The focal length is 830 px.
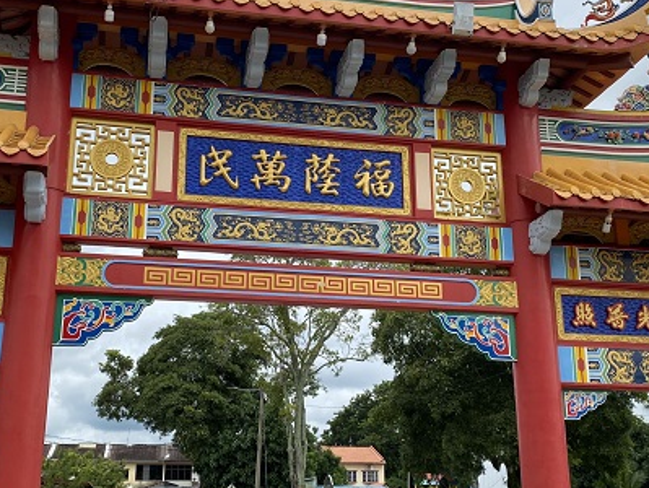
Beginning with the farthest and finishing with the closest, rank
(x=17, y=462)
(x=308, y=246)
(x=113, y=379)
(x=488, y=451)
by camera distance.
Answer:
1. (x=113, y=379)
2. (x=488, y=451)
3. (x=308, y=246)
4. (x=17, y=462)

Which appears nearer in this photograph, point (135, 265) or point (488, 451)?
point (135, 265)

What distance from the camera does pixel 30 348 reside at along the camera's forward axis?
6708 millimetres

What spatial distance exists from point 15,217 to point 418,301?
3.74 metres

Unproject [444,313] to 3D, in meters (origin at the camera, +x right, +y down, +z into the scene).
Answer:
(1.14, 0.66, 7.92)

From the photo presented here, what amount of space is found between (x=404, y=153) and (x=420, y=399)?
1609 centimetres

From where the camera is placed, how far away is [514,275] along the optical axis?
8171mm

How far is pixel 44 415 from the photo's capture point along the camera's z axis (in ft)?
22.1

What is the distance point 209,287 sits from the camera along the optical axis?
7.36m

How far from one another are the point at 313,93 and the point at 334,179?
3.14 feet

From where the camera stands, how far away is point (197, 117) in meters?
8.01

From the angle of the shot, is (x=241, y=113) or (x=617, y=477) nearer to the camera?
(x=241, y=113)

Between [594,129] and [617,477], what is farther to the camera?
[617,477]

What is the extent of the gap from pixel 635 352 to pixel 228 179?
4.29m

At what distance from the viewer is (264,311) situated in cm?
2800

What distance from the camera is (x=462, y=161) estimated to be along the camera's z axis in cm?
854

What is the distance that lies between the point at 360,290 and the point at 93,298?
2.42 metres

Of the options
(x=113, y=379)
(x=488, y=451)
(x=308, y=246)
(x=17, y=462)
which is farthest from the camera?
(x=113, y=379)

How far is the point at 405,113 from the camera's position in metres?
8.54

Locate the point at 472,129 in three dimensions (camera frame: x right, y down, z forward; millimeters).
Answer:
(1530, -1187, 8684)

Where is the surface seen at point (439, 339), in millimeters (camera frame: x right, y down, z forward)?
(3277, 2709, 23703)

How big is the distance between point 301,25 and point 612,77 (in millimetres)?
3575

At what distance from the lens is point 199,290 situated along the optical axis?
7.31 meters
